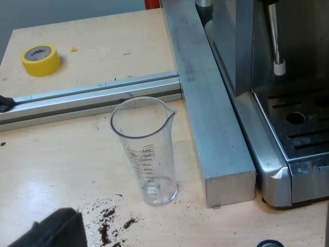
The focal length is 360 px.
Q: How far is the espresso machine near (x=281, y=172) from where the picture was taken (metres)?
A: The depth is 0.342 metres.
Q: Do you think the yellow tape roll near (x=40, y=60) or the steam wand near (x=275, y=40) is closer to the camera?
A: The steam wand, by the look of it.
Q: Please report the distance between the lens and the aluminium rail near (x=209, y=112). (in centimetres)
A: Approximately 41.3 centimetres.
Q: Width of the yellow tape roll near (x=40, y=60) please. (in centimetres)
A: Probably around 5.6 centimetres.
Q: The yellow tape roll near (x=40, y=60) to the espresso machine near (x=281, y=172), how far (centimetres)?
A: ~42.3 centimetres
